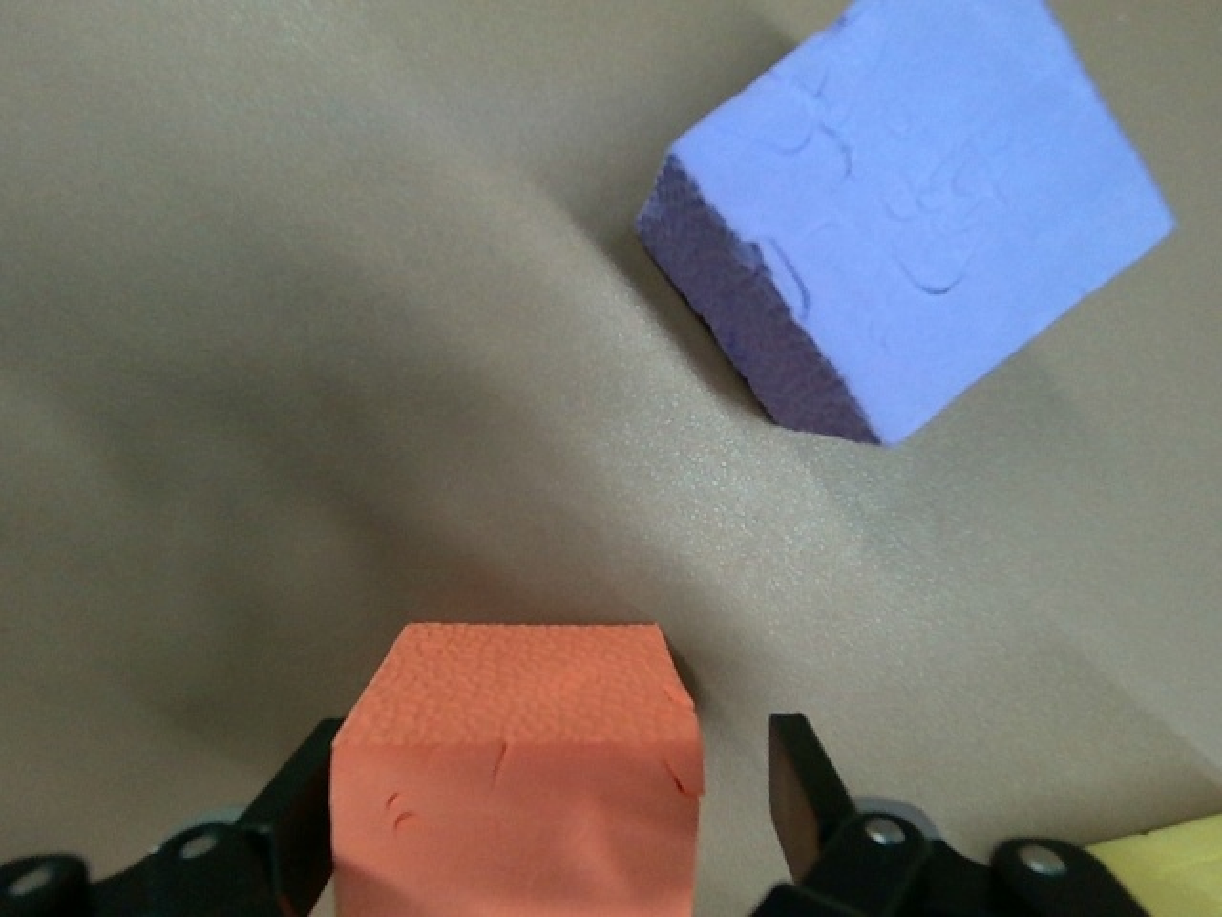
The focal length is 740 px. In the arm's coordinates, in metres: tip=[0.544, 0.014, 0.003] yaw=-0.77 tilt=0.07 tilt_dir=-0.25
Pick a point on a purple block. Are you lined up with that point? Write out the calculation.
Purple block: at (923, 186)
Going straight down, the gripper lands at: (566, 730)
Error right in the picture ≈ 0.056 m
Error up in the picture ≈ 0.105 m
Picture right, in the arm's axes = (cos(yaw), sin(yaw)) = (cos(-0.77), sin(-0.77)) = (0.718, -0.696)
Picture up, in the arm's axes = (-sin(yaw), cos(yaw)) = (0.696, 0.718)
Move = error right × picture right + error up × picture up = 0.056 × (0.718, -0.696) + 0.105 × (0.696, 0.718) = (0.113, 0.036) m
New position = tip + move = (0.544, 0.014) + (0.113, 0.036) = (0.657, 0.050) m
Length of the move = √(0.113² + 0.036²) = 0.119 m
Lined up (within 0.02 m)? 0.119 ≥ 0.02, so no
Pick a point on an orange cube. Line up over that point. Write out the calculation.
Orange cube: at (520, 763)
Going straight down, the gripper lands at: (566, 730)
Error right in the picture ≈ -0.007 m
Error up in the picture ≈ 0.018 m, after correcting for the viewing angle (in raw pixels, the point is below the landing spot)
Picture right, in the arm's axes = (cos(yaw), sin(yaw)) = (cos(-0.77), sin(-0.77)) = (0.718, -0.696)
Picture up, in the arm's axes = (-sin(yaw), cos(yaw)) = (0.696, 0.718)
Move = error right × picture right + error up × picture up = -0.007 × (0.718, -0.696) + 0.018 × (0.696, 0.718) = (0.008, 0.018) m
New position = tip + move = (0.544, 0.014) + (0.008, 0.018) = (0.552, 0.032) m
Length of the move = √(0.008² + 0.018²) = 0.01970 m
Lined up already (within 0.02 m)? 0.01970 < 0.02, so yes
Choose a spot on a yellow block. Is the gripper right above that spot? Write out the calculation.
Yellow block: at (1169, 870)
Going straight down, the gripper lands at: (566, 730)
Error right in the picture ≈ 0.142 m
Error up in the picture ≈ -0.040 m
Picture right, in the arm's axes = (cos(yaw), sin(yaw)) = (cos(-0.77), sin(-0.77)) = (0.718, -0.696)
Picture up, in the arm's axes = (-sin(yaw), cos(yaw)) = (0.696, 0.718)
Move = error right × picture right + error up × picture up = 0.142 × (0.718, -0.696) + (-0.040) × (0.696, 0.718) = (0.074, -0.128) m
New position = tip + move = (0.544, 0.014) + (0.074, -0.128) = (0.618, -0.114) m
Length of the move = √(0.074² + (-0.128)²) = 0.148 m
Lined up (within 0.02 m)? 0.148 ≥ 0.02, so no
